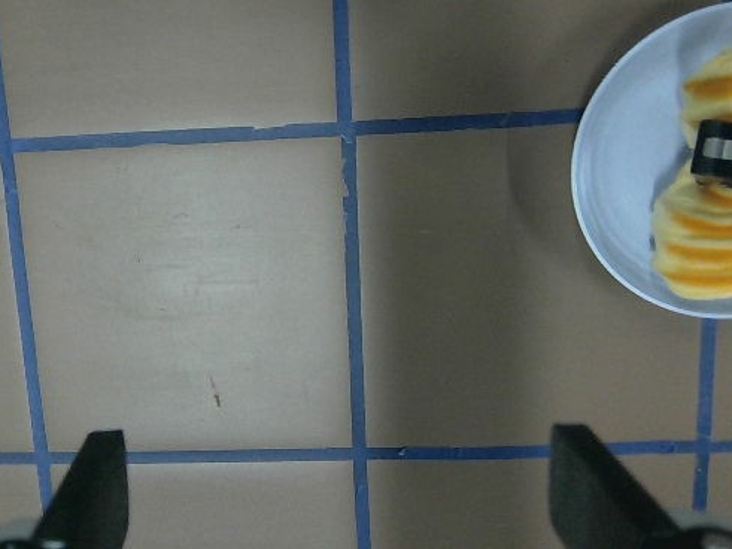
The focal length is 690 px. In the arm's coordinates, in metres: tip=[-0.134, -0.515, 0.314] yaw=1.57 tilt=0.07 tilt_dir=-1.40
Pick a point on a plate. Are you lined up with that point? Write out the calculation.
Plate: pixel (628, 157)
Going straight down, the gripper lands at: (333, 218)
Offset right in the picture: about 0.193 m
Offset up in the picture: about 0.040 m
Picture right, in the arm's axes = (cos(yaw), sin(yaw)) = (cos(1.57), sin(1.57)) = (0.001, 1.000)
Picture up, in the arm's axes = (-sin(yaw), cos(yaw)) = (-1.000, 0.001)
Move = offset right * picture right + offset up * picture up = 0.193 * (0.001, 1.000) + 0.040 * (-1.000, 0.001) = (-0.040, 0.193) m
New position = tip + move = (-0.134, -0.515) + (-0.040, 0.193) = (-0.174, -0.322) m
Length of the move = sqrt((-0.040)^2 + 0.193^2) = 0.197 m
Lined up (within 0.02 m)? 0.197 >= 0.02, so no
